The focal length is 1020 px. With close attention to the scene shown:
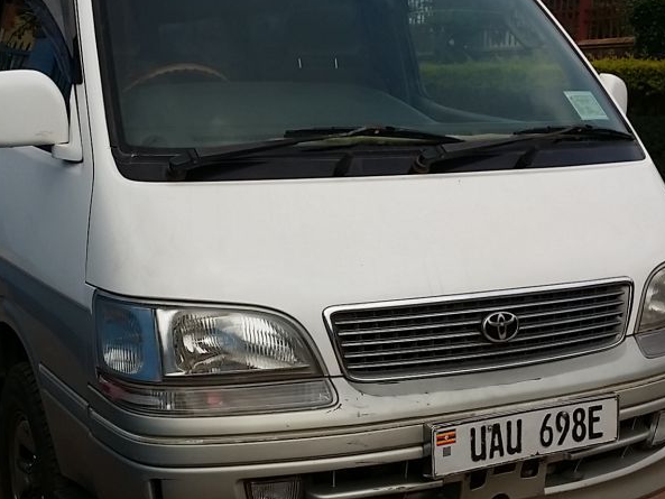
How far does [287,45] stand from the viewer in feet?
10.4

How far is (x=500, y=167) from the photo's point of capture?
115 inches

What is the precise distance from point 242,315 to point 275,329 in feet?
0.27

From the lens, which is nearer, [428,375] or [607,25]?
[428,375]

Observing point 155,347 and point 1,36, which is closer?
point 155,347

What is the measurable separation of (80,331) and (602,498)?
148 centimetres

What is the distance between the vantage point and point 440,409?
2.47m

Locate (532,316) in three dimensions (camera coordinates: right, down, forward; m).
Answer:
(0.51, 0.17, 2.65)

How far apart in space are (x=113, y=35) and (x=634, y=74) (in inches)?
287

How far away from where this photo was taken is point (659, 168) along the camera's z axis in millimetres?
9073

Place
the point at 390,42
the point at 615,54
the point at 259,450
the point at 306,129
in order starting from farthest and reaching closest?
1. the point at 615,54
2. the point at 390,42
3. the point at 306,129
4. the point at 259,450

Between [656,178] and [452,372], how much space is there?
1077mm

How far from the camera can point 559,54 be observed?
3.61 m

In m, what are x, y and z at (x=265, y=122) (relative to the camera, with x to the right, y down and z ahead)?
(-0.19, -0.36, 2.89)

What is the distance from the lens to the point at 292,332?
2412 millimetres

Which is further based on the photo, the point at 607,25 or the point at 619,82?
the point at 607,25

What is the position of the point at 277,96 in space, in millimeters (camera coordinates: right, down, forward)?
(-162, -448, 3004)

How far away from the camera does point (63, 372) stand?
2.70 meters

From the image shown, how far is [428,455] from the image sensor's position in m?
2.45

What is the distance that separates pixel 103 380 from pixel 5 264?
94 cm

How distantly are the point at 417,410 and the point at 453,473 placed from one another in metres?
0.18

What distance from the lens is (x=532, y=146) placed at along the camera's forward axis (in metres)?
3.03

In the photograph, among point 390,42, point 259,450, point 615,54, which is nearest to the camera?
point 259,450
